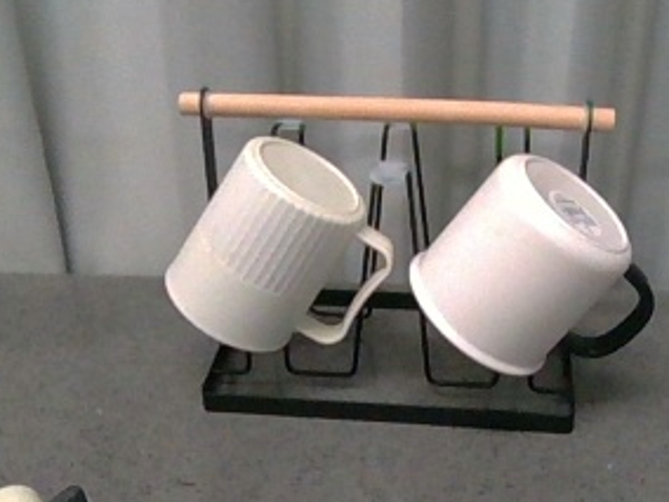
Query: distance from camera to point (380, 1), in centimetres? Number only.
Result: 62.0
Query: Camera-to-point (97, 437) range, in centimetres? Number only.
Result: 55.8
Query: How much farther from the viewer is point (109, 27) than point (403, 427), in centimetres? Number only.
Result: 9.2
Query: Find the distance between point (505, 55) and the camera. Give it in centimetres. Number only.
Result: 66.3
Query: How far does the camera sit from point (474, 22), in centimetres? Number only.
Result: 66.3
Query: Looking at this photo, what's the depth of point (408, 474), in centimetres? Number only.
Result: 52.0
